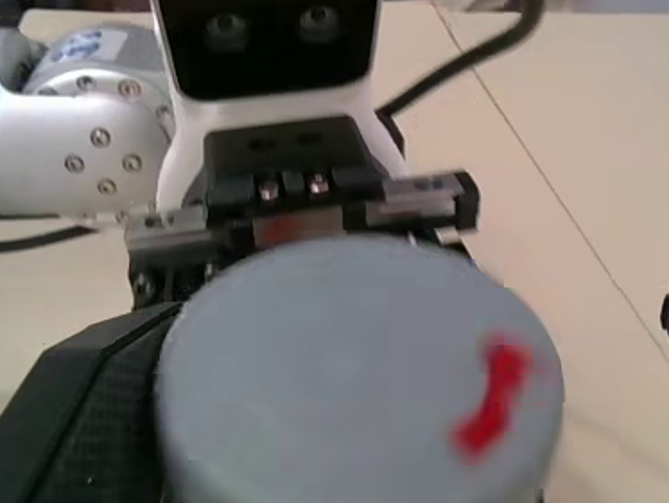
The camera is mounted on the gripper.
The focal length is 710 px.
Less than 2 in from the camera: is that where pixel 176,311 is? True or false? false
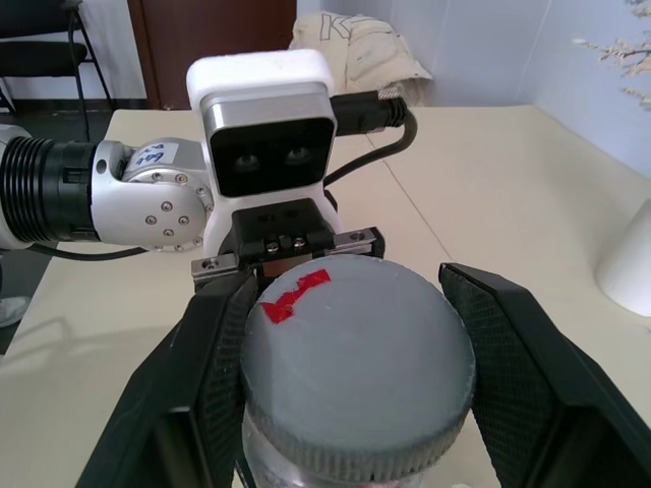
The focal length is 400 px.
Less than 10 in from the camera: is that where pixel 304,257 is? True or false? true
